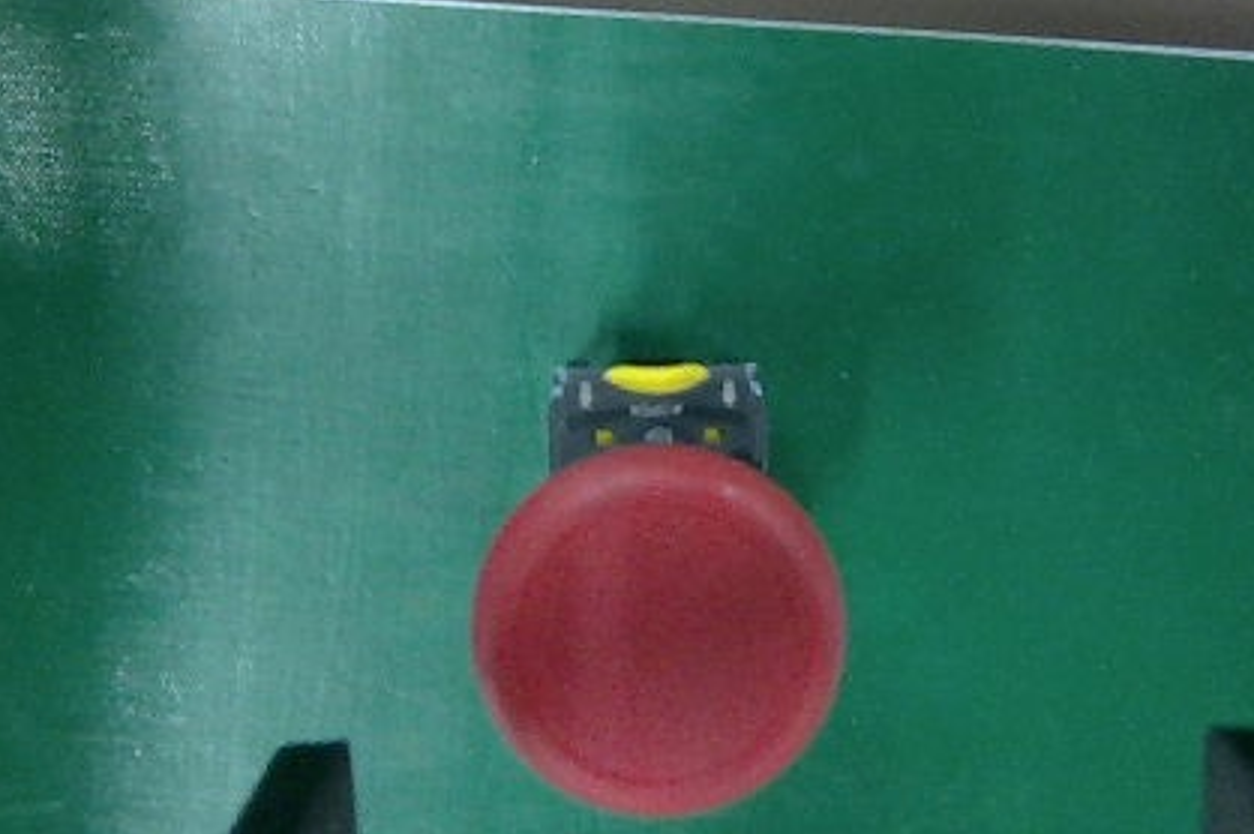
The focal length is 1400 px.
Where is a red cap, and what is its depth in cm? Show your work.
Location: (655, 607)
Edges: (475, 630), (844, 630)
Span in pixels = 844 - 475 = 369 px
Physical span ~ 4.9 cm
Depth = focal length * physical span / span in pixels = 1400 * 4.9 / 369 = 18.6 cm
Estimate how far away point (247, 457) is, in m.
0.21
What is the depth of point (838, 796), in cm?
21.9
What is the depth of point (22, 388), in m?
0.21
